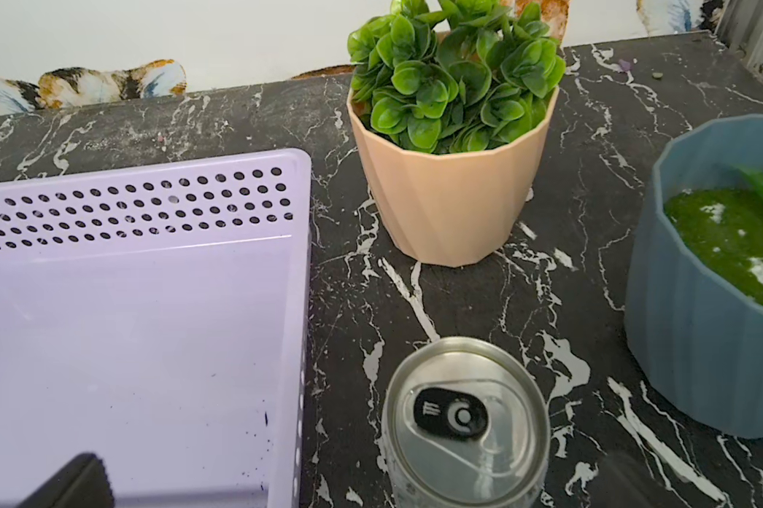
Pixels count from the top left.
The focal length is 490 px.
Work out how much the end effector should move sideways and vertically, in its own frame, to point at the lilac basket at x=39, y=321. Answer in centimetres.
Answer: The gripper should go 25.8 centimetres left and 17.6 centimetres down.
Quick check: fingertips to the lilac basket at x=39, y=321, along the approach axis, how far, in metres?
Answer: It's 0.253 metres.
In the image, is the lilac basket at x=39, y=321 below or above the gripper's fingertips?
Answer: In the image, the lilac basket at x=39, y=321 is above the gripper's fingertips.
